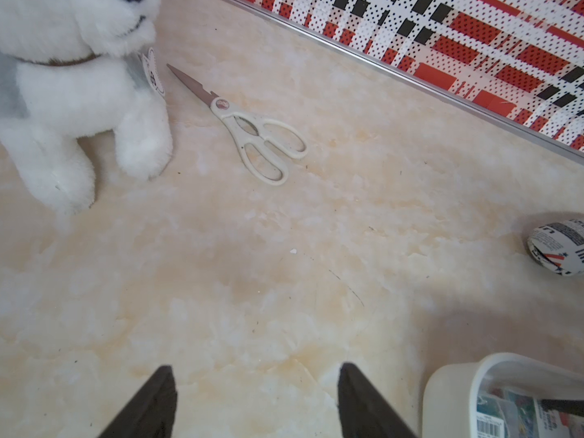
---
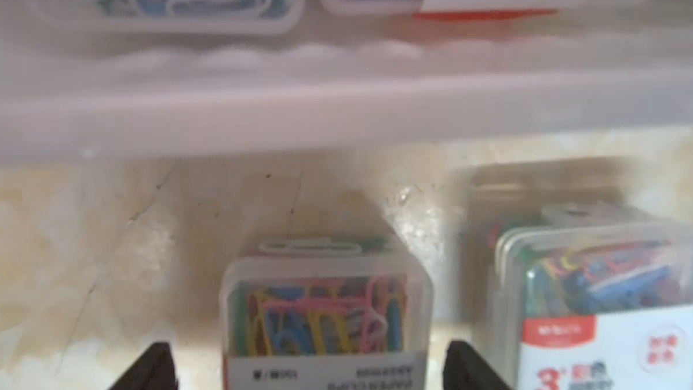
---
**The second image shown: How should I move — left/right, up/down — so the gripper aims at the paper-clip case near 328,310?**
Right 0.2 inches / up 0.4 inches.

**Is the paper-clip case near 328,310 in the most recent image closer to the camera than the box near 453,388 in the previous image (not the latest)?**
Yep.

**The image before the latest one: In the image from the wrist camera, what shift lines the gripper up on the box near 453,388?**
Right 6.2 inches / down 4.8 inches.

